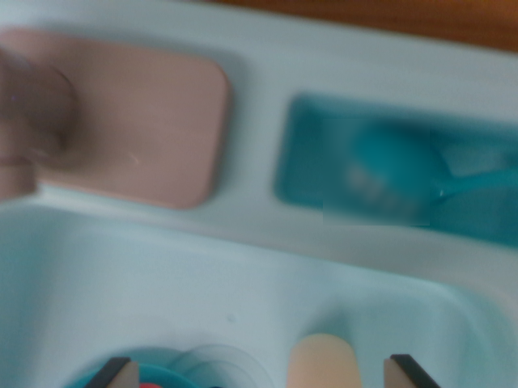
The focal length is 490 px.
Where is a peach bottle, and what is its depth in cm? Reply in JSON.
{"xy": [324, 363], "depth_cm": 18.6}
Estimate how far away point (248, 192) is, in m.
0.168
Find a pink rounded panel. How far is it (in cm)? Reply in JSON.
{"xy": [142, 116], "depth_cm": 15.5}
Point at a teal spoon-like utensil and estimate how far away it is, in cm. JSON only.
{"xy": [396, 174], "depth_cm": 17.4}
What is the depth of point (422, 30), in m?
0.262
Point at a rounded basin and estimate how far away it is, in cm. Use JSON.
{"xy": [202, 300], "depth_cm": 23.3}
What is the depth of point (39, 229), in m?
0.216
